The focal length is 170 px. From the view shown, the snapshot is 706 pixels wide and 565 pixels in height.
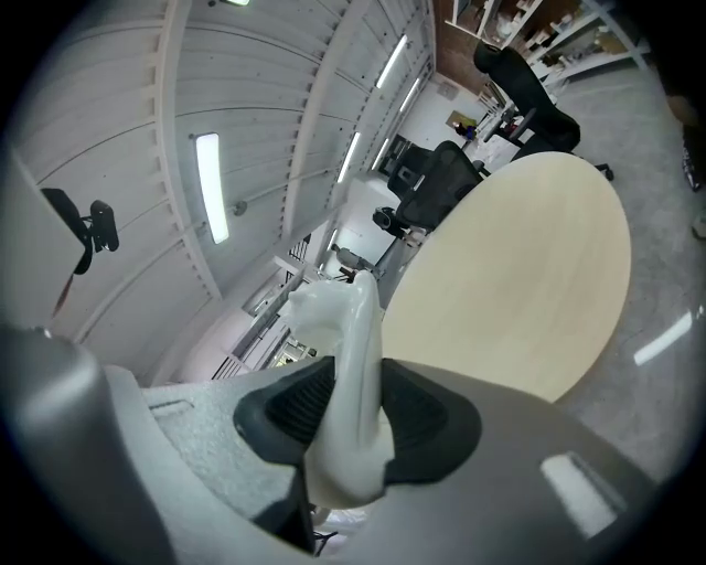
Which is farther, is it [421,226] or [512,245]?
[421,226]

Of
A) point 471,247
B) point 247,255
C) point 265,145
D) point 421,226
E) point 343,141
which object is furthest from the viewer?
point 343,141

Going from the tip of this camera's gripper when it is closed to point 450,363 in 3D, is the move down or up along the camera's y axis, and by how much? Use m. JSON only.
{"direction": "down", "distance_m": 0.130}

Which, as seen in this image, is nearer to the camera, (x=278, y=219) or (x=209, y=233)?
(x=209, y=233)

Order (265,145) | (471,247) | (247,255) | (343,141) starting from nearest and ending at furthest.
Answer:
(471,247) < (265,145) < (247,255) < (343,141)

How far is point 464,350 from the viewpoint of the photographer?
0.971ft

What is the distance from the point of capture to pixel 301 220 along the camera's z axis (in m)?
3.88

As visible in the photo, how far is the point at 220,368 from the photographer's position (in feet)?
17.38

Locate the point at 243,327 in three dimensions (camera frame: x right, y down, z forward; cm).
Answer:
(-516.7, 221.5, 651.0)

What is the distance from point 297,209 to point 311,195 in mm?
524

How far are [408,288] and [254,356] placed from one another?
817.7 centimetres

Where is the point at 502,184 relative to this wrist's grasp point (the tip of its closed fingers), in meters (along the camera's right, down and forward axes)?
(0.531, -0.392, 0.341)

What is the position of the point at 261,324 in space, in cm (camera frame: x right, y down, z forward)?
(-150.8, 73.8, 236.4)

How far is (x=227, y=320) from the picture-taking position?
6.31 m

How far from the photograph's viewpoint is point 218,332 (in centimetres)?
590.6

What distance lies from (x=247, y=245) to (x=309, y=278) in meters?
1.31

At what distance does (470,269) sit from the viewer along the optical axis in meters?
0.43

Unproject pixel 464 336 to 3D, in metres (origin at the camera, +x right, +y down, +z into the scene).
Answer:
(0.234, 0.127, 0.320)

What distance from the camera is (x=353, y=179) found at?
4.47 m

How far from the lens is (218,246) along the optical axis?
1.96 m

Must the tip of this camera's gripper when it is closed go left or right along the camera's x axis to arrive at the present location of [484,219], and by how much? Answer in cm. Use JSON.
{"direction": "right", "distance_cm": 44.6}

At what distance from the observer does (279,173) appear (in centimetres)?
225.3

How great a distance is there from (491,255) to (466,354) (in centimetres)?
26.9

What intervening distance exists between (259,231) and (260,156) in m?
1.33

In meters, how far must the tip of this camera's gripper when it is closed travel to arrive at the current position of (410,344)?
0.46

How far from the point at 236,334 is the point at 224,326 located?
0.71 metres

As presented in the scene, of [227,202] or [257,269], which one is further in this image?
[257,269]
